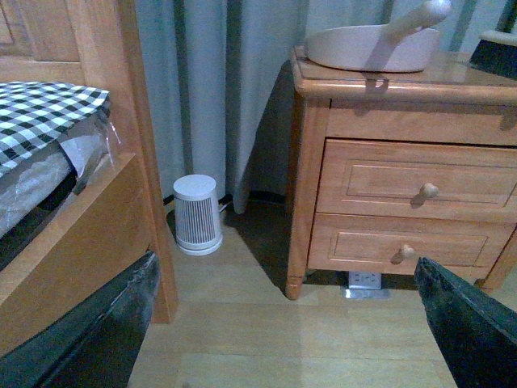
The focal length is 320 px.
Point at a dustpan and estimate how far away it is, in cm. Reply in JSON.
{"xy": [371, 44], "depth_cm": 50.6}
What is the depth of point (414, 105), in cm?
49.8
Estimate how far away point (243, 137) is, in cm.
90.7
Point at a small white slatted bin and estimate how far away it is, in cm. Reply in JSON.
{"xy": [196, 215], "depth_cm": 84.6}
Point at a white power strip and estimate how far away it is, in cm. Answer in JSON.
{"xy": [365, 281], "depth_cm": 79.5}
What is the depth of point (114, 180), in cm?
41.4
